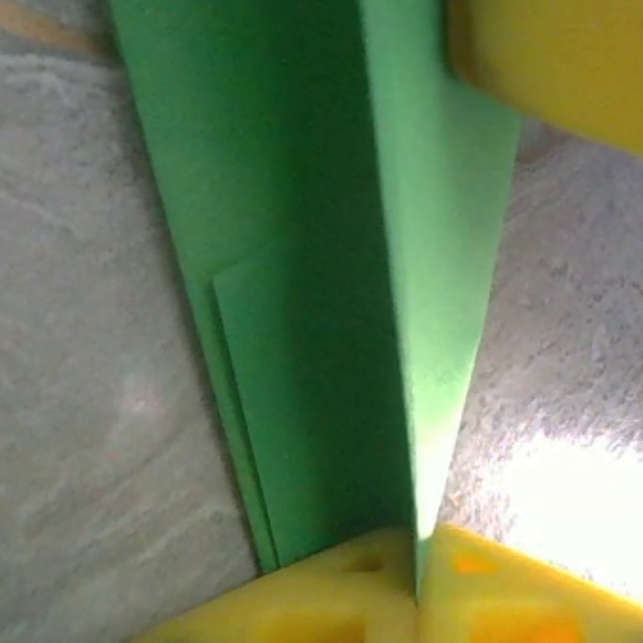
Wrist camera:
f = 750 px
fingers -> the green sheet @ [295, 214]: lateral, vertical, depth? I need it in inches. left: 0.5 in, up: 1.8 in, back: 0.0 in
